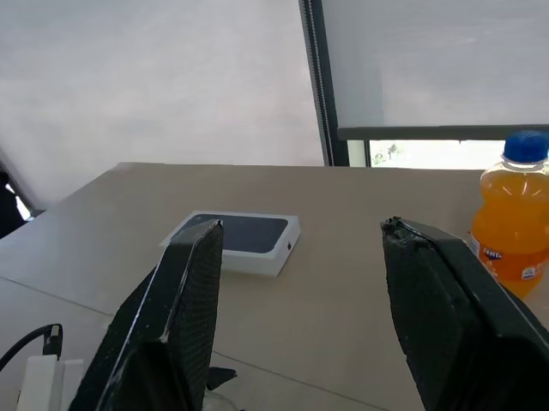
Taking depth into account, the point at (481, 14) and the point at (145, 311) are 0.685 metres apart.
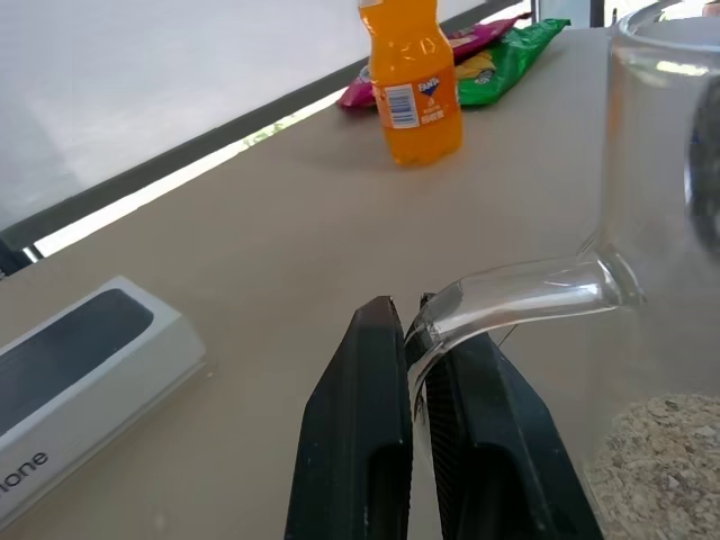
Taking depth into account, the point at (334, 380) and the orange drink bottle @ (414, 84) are 0.317 metres apart.
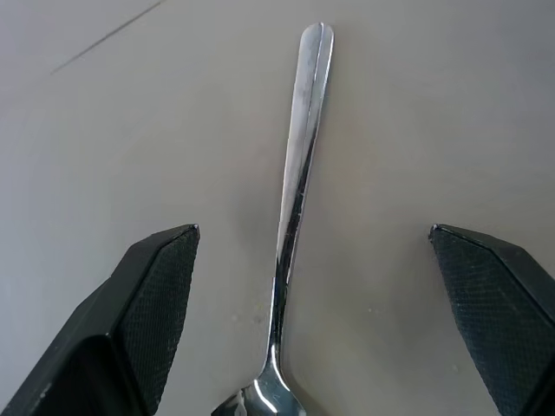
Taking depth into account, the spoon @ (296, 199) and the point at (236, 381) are 0.060 metres apart.
